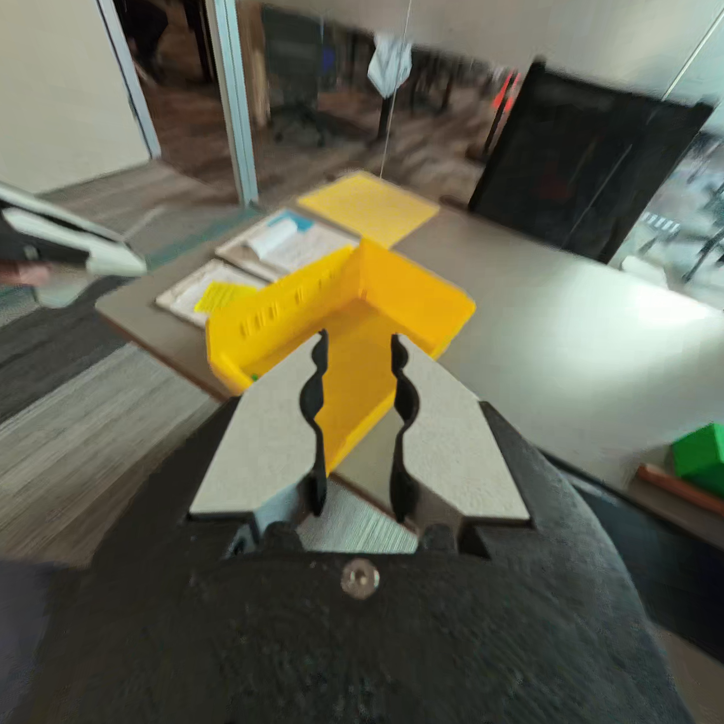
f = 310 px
In this image, is the spot at pixel x=381, y=122 over 5 feet away from the camera? Write 1 for yes and 0 for no.
1

distance from camera to the spot at pixel x=256, y=26? I need it in feet.
About 8.4 feet.

How far is the spot at pixel x=361, y=124 from where the picture was taken? I need it in feet.
About 11.4 feet.

How far does the camera sit from the spot at pixel x=268, y=288? I need it in feet.
About 1.3 feet.

